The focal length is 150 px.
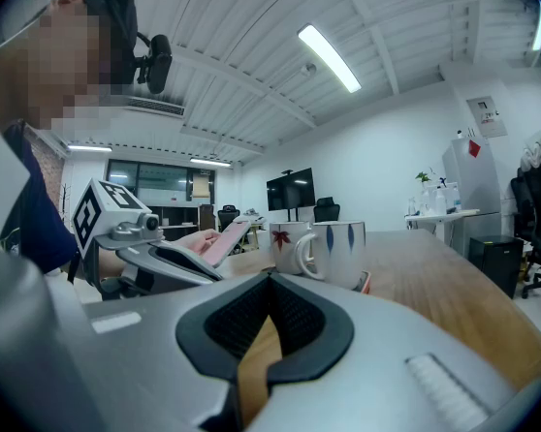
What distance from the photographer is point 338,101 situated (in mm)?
2183

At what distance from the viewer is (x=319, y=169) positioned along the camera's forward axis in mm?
2888

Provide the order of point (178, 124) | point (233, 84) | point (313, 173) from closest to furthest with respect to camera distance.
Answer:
point (233, 84), point (178, 124), point (313, 173)

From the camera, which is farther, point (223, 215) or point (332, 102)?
point (223, 215)

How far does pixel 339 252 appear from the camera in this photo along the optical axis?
17.3 centimetres

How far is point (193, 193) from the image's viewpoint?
4472 mm

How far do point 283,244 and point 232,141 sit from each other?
4.02 m

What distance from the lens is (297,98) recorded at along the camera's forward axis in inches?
86.63

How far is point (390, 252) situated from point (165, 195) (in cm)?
531.0

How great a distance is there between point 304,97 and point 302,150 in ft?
3.97

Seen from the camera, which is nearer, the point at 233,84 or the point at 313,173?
the point at 233,84

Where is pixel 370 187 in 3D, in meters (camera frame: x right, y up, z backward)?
(1.723, 0.461, -2.176)

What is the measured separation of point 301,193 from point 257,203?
1.91m

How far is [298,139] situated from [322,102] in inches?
43.70

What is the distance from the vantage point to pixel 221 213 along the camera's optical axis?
3.33 m

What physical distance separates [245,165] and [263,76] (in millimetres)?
3429

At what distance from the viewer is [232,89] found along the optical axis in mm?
1921

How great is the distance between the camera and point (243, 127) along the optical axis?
10.141 ft

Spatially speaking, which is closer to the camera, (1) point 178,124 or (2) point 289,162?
(1) point 178,124

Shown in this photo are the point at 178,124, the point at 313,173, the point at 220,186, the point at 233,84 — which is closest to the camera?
the point at 233,84

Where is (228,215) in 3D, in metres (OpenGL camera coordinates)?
(-0.976, 0.004, -3.305)

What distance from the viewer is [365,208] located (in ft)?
7.46

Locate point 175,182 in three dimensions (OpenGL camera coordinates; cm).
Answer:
(-313.9, 105.8, -424.8)
